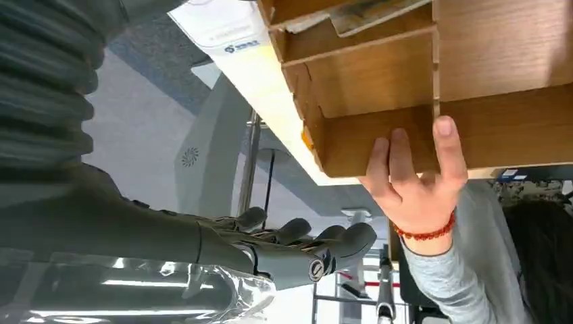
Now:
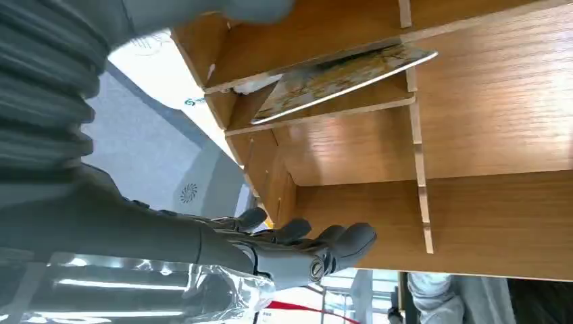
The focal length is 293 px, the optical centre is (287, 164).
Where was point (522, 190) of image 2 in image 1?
[511, 105]
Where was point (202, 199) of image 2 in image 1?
[203, 165]
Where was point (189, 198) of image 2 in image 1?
[191, 162]
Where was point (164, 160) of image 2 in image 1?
[157, 129]
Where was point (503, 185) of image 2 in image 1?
[496, 102]
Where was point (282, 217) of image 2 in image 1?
[320, 140]
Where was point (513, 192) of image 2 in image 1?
[503, 107]
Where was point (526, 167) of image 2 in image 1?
[514, 88]
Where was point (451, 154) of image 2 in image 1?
[457, 79]
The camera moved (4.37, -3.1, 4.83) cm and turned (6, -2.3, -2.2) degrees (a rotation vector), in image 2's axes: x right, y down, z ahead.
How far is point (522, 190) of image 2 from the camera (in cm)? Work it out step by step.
Match in image 1: (511, 105)
Lens distortion: small
Without the rotation = (511, 105) rotated by (-6, 2.3, 2.2) degrees = (528, 144)
Disparity in y = 144 − 190 = -46 px
Pixels from centre = 144 − 164 = -20 px
Depth = (focal length × move down − pixels from centre × move ahead) / disparity = (293 × (-3.1) − (-20) × 4.83) / (-46) = (-908.3 − (-96.6)) / (-46) = -811.7 / (-46) = 17.6 cm
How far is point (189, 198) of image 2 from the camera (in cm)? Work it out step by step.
Match in image 1: (191, 162)
Lens distortion: small
Without the rotation = (191, 162) rotated by (-6, 2.3, 2.2) degrees = (203, 189)
Disparity in x = 203 − 189 = 14 px
Pixels from centre = 203 − 287 = -84 px
Depth = (focal length × move right − pixels from centre × move ahead) / disparity = (293 × 4.37 − (-84) × 4.83) / 14 = (1280.41 − (-405.72)) / 14 = 1686.13 / 14 = 120.4 cm
